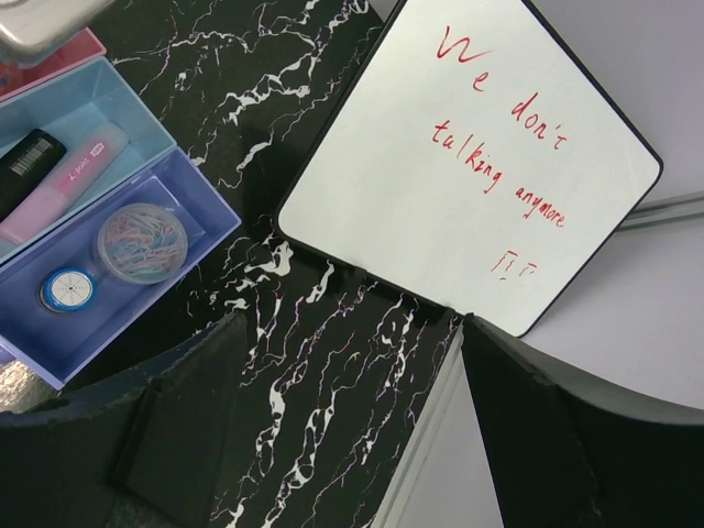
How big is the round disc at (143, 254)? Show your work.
Physical size: about 6.1 cm
Endpoints: (143, 202), (143, 284)
Apparent size = 284 - 202 = 82 px
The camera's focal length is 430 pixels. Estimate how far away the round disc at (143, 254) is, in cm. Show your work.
Distance from the camera = focal length * physical size / apparent size = 430 * 6.1 / 82 = 32.0 cm
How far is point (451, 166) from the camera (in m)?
0.439
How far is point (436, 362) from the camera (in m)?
0.557
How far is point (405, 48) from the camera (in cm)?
36.5
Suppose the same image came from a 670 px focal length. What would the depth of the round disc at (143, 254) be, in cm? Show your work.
Distance from the camera = focal length * physical size / apparent size = 670 * 6.1 / 82 = 49.8 cm
